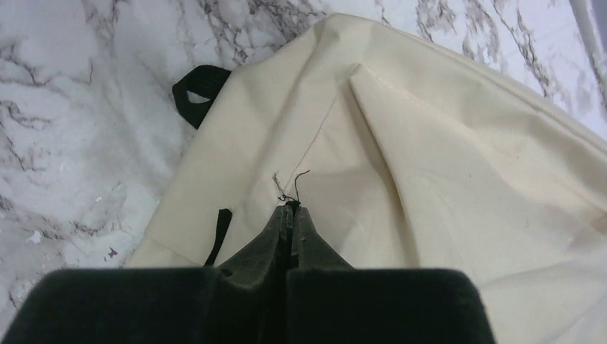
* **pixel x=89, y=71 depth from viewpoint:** 8.4 inches
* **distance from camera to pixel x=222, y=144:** 8.4 inches
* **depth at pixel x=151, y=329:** 1.2 inches
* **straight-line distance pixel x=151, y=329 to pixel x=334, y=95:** 7.7 inches
